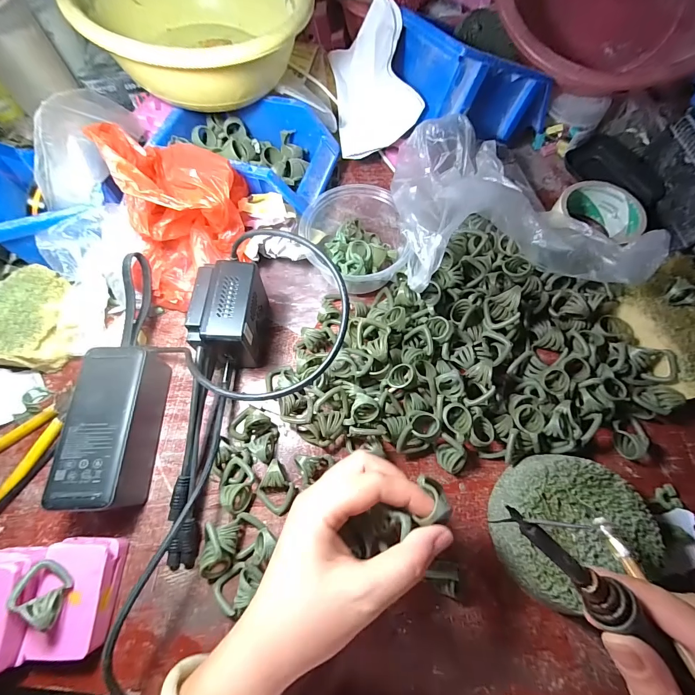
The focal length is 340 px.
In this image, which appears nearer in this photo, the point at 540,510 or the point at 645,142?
the point at 540,510

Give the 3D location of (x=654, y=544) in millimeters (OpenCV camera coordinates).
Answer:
(217, 140, 239)

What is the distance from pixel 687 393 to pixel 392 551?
0.30 metres

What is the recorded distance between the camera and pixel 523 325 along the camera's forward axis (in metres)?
0.33

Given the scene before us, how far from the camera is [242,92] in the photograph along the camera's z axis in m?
0.35

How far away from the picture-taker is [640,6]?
38.0 cm

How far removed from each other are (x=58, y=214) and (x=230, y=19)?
32.2 cm

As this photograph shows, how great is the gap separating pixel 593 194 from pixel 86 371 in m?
0.56

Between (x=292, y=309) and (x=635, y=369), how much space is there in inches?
13.18

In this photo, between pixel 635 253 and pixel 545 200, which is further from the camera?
pixel 545 200

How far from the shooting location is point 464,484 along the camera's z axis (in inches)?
11.63

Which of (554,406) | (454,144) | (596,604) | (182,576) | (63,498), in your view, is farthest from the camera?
(454,144)

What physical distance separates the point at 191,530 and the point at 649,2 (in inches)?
28.32

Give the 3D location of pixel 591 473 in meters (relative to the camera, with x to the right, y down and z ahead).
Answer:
(0.186, 0.097, 0.258)

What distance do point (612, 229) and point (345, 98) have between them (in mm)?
360

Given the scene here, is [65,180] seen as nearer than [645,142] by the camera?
Yes

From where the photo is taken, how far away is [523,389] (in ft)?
1.05

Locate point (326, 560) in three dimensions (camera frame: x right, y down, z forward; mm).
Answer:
(-11, 115, 182)

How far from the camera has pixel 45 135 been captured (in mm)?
291

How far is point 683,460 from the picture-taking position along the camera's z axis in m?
0.30

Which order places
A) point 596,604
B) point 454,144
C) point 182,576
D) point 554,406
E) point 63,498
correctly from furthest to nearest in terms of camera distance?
point 454,144, point 554,406, point 182,576, point 63,498, point 596,604

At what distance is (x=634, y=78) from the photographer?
1.066ft

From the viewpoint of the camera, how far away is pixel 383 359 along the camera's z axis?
300 millimetres
